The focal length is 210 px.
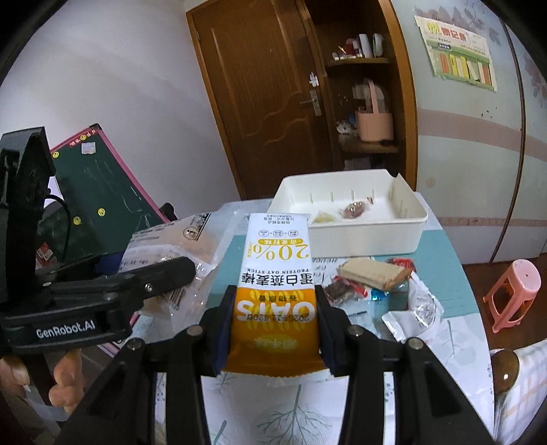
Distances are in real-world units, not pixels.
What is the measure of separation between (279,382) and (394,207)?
1.590ft

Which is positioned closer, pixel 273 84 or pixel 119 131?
pixel 119 131

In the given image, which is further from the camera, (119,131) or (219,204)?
(219,204)

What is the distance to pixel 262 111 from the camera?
53.45 inches

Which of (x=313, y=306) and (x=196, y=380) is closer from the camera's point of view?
(x=196, y=380)

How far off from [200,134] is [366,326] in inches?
59.90

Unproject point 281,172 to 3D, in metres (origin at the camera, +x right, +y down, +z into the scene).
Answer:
(0.063, -0.510, 1.636)

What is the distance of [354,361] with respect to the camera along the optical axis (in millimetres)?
62

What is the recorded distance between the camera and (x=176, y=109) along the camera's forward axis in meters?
1.061

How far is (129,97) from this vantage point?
0.710 meters

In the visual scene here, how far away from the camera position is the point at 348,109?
116.3 centimetres

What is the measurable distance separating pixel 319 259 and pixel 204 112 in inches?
58.16

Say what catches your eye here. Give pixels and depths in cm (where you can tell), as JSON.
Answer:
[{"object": "pink stool", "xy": [513, 294]}, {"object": "white bin", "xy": [369, 236], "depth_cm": 34.4}, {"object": "torn white bag", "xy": [415, 308], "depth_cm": 20.4}, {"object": "clear packet", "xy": [171, 246]}, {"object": "table", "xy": [455, 329]}, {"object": "brown wafer pack", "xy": [371, 272], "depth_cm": 30.0}]

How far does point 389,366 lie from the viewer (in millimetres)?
61

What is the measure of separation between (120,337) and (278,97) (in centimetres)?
158.3

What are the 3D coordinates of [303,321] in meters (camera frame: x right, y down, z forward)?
(0.014, 0.040, 0.092)

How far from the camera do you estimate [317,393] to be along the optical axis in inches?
8.14

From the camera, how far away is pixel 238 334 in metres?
0.088
